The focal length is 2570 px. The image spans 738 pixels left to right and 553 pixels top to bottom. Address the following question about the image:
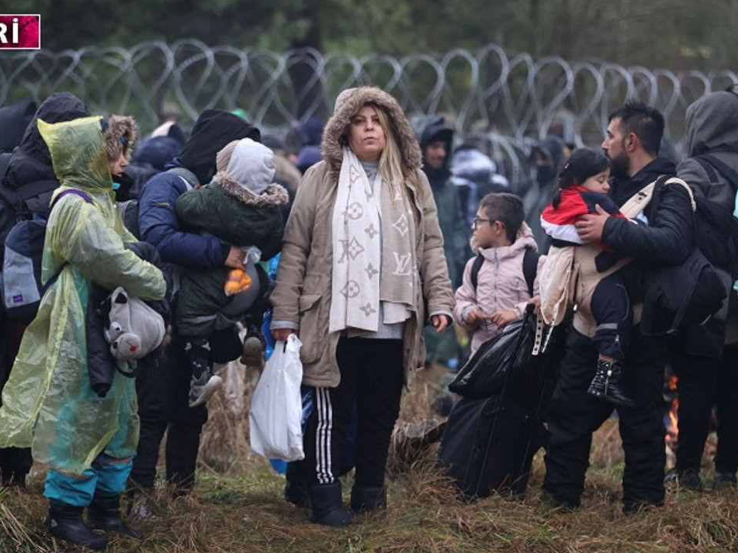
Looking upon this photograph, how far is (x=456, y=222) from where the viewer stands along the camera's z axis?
18.4 metres

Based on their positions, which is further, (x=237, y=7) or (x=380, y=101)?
(x=237, y=7)

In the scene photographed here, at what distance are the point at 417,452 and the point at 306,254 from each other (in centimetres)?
214

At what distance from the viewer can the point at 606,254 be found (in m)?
10.6

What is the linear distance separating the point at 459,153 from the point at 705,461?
7.33 meters

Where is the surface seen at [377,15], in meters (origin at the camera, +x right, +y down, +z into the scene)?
(0.12, -3.67, 36.19)

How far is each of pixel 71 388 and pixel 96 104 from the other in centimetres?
2485

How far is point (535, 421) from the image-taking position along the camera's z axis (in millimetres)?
11478

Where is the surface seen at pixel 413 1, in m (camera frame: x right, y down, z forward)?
(0.65, -4.07, 37.91)

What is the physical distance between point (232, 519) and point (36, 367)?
1571 millimetres

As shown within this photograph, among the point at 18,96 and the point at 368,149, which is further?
the point at 18,96

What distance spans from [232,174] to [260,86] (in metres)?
28.0

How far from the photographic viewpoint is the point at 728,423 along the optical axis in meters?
12.5

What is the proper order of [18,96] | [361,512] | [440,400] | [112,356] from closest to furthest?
1. [112,356]
2. [361,512]
3. [440,400]
4. [18,96]

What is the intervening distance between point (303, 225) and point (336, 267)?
0.29m

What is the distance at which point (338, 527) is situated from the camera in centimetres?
1008

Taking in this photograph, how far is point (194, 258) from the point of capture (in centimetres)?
962

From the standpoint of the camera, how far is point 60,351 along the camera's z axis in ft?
28.9

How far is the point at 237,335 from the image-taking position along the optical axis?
10.1 metres

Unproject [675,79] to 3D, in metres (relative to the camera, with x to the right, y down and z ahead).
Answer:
(2.63, -1.69, 22.01)

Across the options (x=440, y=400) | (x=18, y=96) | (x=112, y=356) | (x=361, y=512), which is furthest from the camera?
(x=18, y=96)

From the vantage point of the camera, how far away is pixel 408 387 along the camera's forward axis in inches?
412
